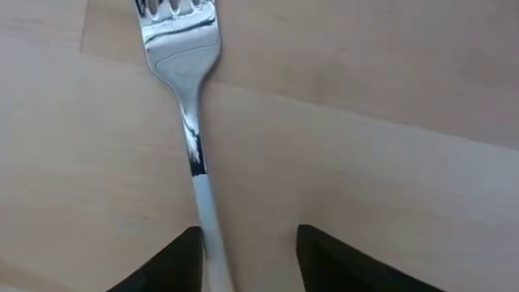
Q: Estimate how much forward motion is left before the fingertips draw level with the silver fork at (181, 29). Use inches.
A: 0.4
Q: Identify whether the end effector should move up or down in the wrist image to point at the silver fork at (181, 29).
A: up
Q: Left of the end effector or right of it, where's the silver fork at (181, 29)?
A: left
